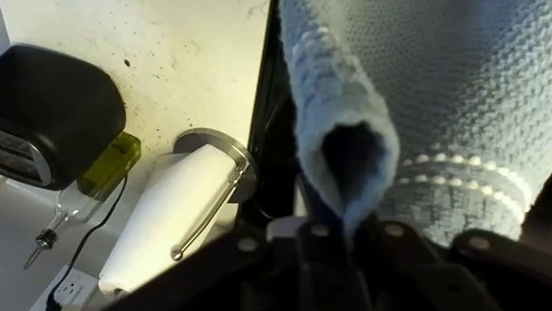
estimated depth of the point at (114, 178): 92 centimetres
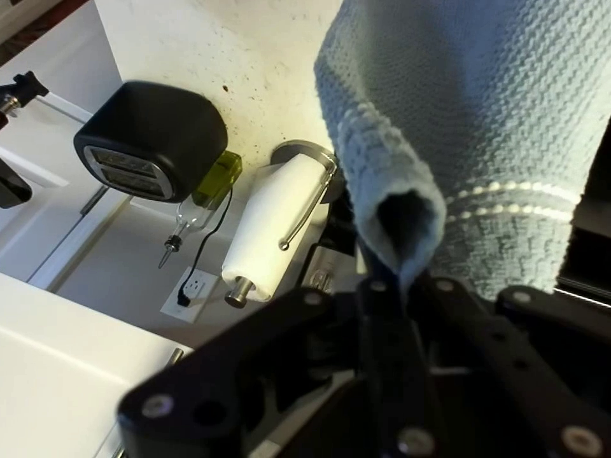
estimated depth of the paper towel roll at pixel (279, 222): 84 centimetres
